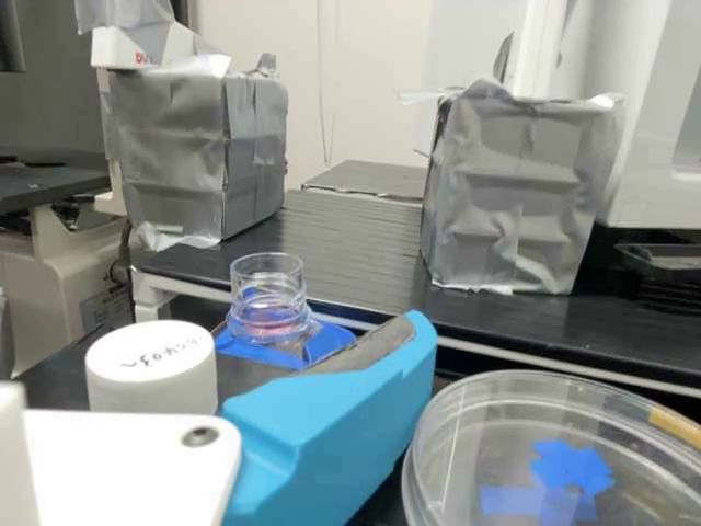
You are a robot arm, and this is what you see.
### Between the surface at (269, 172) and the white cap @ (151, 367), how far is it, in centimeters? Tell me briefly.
They're about 26.7 cm apart.

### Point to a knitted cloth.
I can't tell, because I don't see any knitted cloth.

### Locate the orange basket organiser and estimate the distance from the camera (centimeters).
The camera can't see the orange basket organiser from here.

